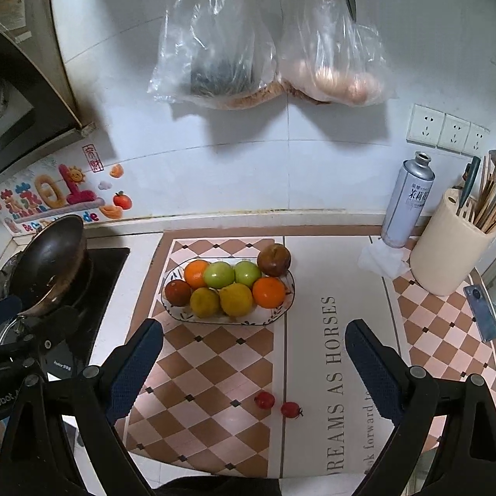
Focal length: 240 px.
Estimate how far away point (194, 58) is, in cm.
22.6
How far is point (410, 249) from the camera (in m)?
0.51
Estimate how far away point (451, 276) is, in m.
0.37
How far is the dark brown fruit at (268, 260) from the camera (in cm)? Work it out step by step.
True size ≈ 6.3 cm
Endpoints: (257, 260), (290, 260)
Apparent size = 290 - 257 = 33 px
Depth = focal length × true size / apparent size = 240 × 6.3 / 33 = 45.8 cm
